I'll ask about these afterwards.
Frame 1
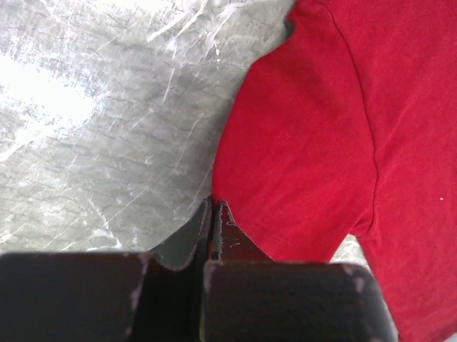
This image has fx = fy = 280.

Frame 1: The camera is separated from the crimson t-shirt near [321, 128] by 20.5 cm.
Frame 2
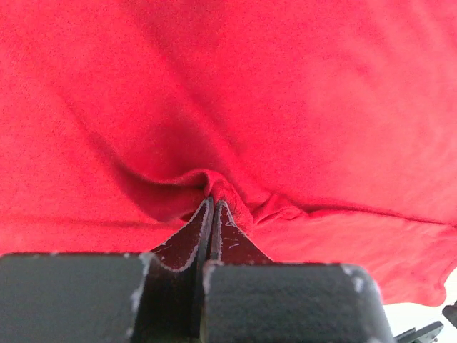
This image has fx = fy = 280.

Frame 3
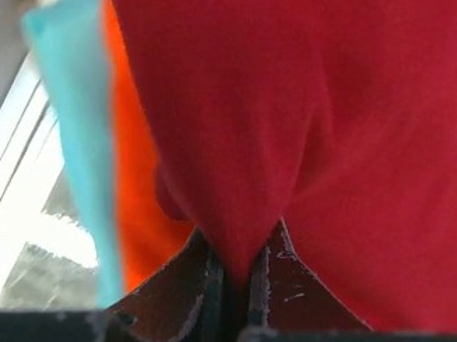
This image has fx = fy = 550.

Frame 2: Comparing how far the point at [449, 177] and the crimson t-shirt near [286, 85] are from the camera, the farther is the point at [449, 177].
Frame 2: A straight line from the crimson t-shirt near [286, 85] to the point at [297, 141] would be 4.1 cm long.
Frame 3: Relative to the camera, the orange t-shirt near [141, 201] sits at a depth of 24.4 cm.
